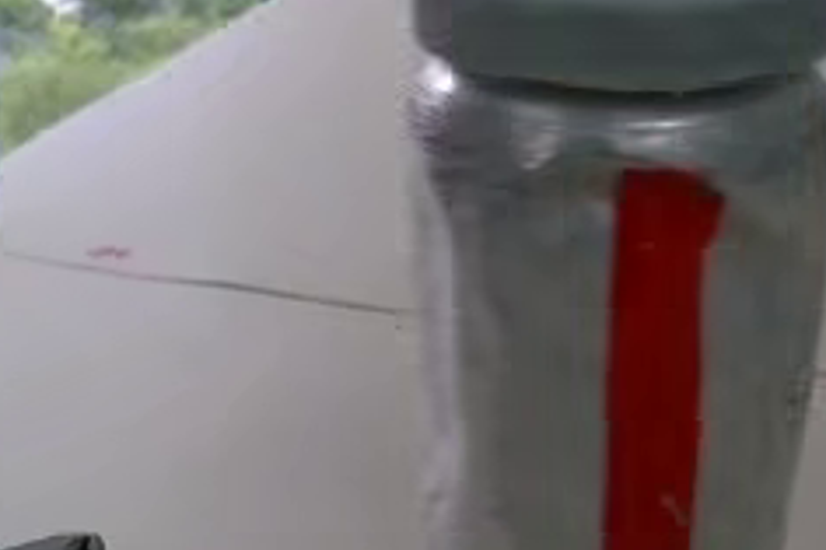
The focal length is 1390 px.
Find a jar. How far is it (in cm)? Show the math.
Position in the image: (624, 355)
Endpoints: (426, 351), (811, 366)
Size in pixels = sqrt((811 - 426)^2 + (366 - 351)^2) = 385 px
True size ≈ 4.7 cm
Distance from the camera = focal length * true size / size in pixels = 1390 * 4.7 / 385 = 17.0 cm
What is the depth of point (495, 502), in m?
0.174
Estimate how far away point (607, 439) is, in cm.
16.6
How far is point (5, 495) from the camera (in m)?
0.262
